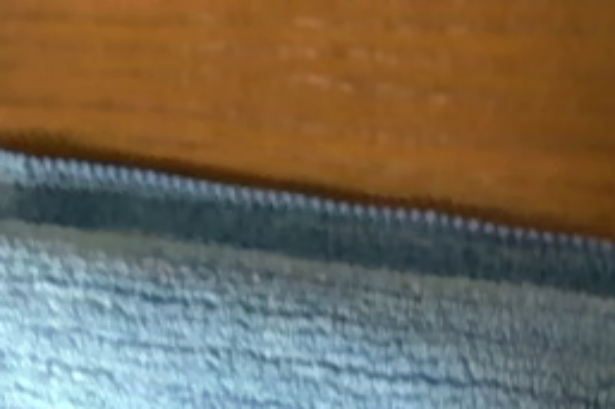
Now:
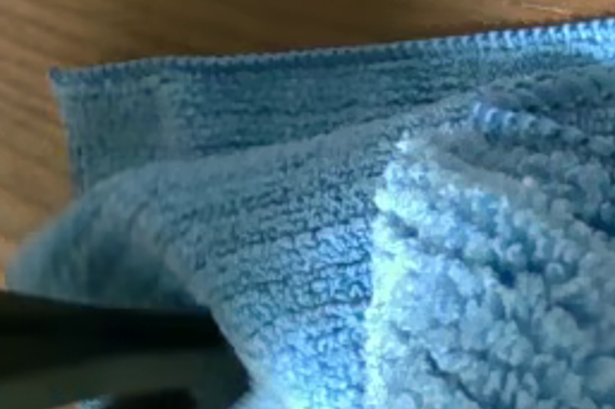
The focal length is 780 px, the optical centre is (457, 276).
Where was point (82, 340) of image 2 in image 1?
out of view
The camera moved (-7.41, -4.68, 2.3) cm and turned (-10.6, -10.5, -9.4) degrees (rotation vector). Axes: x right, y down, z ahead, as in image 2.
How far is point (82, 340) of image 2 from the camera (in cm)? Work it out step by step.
Same point in image 1: out of view, so can't triangulate
Depth by eye ≈ 14.0 cm
